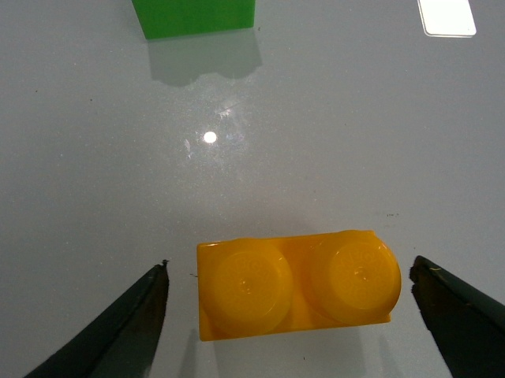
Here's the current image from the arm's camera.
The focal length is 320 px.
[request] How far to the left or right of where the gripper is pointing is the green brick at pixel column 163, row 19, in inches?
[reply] That's 2.2 inches to the left.
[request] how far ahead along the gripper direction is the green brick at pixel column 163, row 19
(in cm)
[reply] 11.5 centimeters.
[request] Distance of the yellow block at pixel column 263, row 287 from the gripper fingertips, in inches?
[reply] 0.7 inches.
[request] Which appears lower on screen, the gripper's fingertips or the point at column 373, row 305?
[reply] The point at column 373, row 305 is lower in the image.
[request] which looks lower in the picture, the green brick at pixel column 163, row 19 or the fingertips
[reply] The fingertips are lower in the picture.
